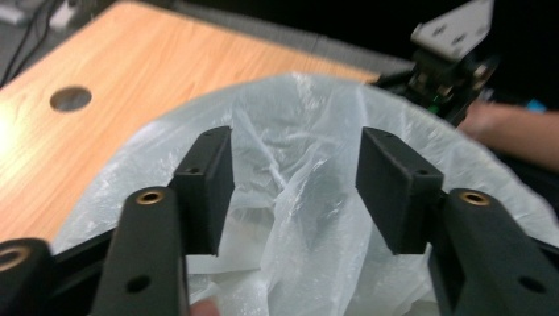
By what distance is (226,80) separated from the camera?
441mm

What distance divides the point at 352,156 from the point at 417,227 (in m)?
0.08

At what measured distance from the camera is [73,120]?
36.5 cm

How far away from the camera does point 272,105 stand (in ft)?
0.48

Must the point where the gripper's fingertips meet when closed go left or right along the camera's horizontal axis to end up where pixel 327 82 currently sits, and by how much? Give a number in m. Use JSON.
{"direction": "right", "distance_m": 0.022}

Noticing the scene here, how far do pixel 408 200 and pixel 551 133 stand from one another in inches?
15.45

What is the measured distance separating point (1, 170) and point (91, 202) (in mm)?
314

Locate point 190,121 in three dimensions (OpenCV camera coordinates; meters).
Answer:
(-0.041, -0.017, 0.133)

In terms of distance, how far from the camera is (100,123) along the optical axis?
36.9cm

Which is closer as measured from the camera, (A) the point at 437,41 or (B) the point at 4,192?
(A) the point at 437,41

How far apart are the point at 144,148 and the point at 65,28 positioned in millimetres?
1745

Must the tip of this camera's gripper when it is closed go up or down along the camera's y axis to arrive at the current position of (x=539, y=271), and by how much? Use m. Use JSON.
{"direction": "down", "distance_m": 0.025}

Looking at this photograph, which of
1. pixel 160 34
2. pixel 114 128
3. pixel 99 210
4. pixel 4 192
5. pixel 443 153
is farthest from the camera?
pixel 160 34

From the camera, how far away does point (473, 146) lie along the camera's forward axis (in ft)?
0.50

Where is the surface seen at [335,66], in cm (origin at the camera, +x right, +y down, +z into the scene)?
(9.8, -16.1, 50.2)

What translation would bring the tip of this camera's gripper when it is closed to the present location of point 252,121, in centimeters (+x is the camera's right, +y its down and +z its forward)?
(-1.8, -1.4, 3.6)

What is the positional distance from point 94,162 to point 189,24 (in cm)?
30.7

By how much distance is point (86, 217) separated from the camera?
106 mm

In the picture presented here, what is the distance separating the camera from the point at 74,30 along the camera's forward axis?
4.599 feet

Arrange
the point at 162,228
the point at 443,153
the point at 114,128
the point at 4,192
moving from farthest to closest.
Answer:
the point at 114,128 → the point at 4,192 → the point at 443,153 → the point at 162,228

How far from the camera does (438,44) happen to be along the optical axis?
255 mm

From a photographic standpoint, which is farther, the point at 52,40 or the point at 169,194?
the point at 52,40

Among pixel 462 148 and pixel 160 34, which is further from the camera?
pixel 160 34

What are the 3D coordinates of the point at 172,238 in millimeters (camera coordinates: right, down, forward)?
(-23, 17, 60)

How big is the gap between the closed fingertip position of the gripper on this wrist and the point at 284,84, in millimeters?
55

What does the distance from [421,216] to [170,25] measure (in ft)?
1.78

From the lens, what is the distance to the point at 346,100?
0.16 m
